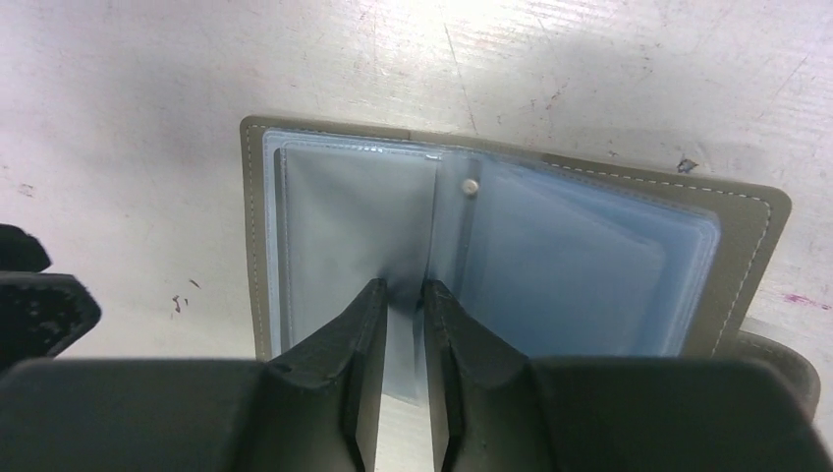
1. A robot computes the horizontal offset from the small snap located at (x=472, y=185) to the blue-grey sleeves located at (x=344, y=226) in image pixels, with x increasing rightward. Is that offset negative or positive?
negative
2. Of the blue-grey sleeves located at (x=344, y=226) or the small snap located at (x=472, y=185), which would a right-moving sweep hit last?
the small snap
